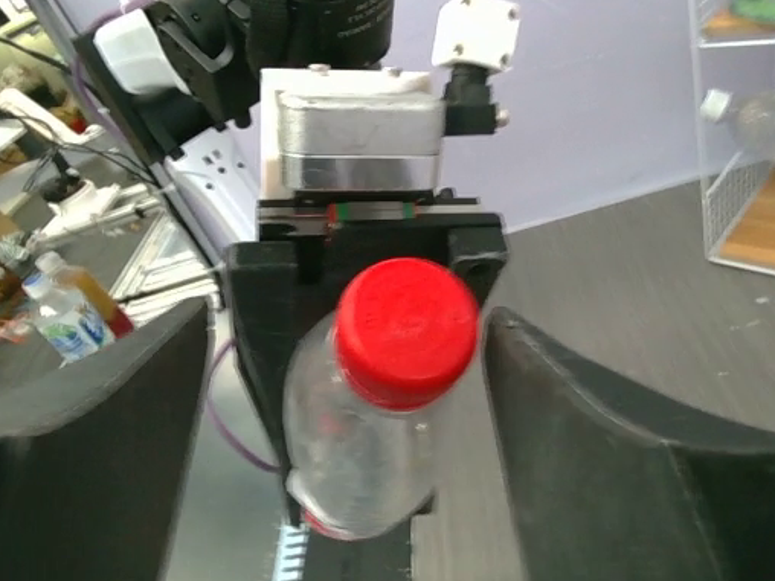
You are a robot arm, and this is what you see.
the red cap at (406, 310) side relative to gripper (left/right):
right
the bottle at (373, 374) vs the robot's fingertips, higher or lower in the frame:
lower
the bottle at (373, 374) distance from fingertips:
2.8 centimetres
